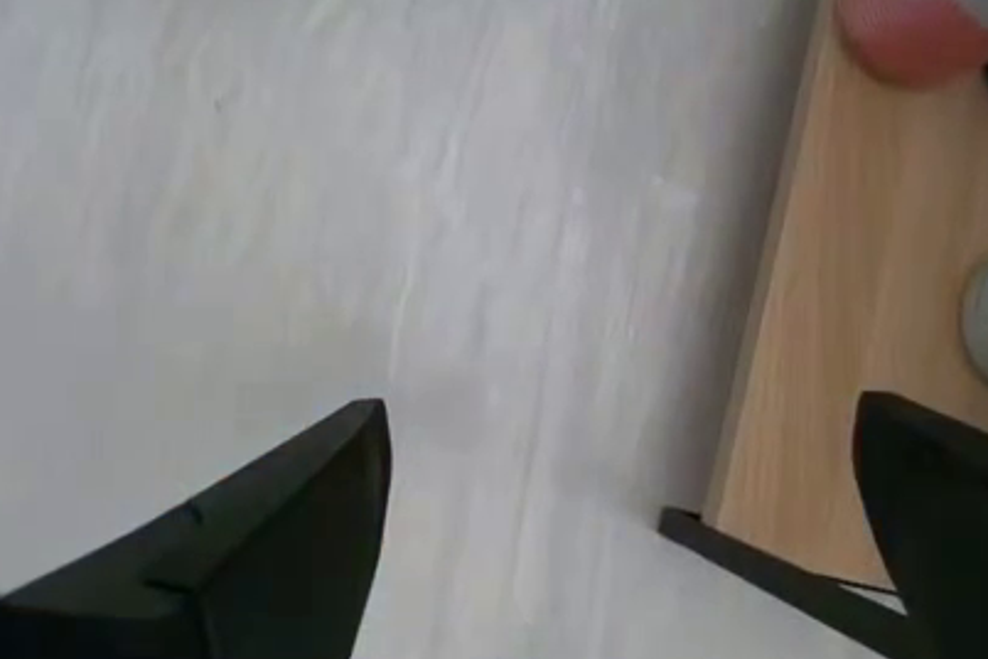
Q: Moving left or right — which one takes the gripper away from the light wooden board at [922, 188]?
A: left
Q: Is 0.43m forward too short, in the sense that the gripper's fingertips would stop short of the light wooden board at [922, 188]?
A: no
